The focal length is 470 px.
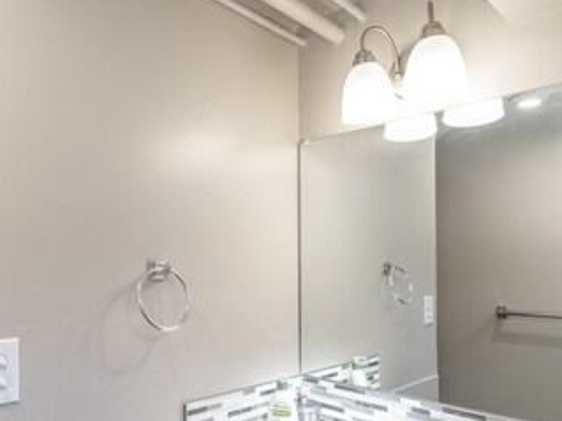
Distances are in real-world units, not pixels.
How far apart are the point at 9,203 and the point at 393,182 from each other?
1154 mm

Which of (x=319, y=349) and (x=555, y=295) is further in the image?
(x=319, y=349)

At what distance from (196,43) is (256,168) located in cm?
40

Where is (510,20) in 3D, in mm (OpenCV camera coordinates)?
(537, -451, 1331)

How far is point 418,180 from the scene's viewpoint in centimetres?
157

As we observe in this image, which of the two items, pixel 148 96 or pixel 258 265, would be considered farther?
pixel 258 265

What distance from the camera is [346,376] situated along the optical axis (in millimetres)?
1569

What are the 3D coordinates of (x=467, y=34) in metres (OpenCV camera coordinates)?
(0.47, -0.45, 1.42)

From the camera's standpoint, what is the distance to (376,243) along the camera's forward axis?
1.64 metres

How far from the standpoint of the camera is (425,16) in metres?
1.49

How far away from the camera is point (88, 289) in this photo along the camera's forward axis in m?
1.01

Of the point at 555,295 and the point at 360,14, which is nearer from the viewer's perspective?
the point at 555,295

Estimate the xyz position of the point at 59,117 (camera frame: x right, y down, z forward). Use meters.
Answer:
(-0.50, -0.21, 1.00)

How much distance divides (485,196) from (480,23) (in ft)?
1.48

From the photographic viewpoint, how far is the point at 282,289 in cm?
156

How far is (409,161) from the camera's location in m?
1.56

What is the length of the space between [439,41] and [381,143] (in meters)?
0.35

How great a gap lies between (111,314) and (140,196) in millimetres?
302

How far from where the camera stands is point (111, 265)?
106cm

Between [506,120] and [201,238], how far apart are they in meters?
0.85

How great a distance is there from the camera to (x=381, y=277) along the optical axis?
63.6 inches
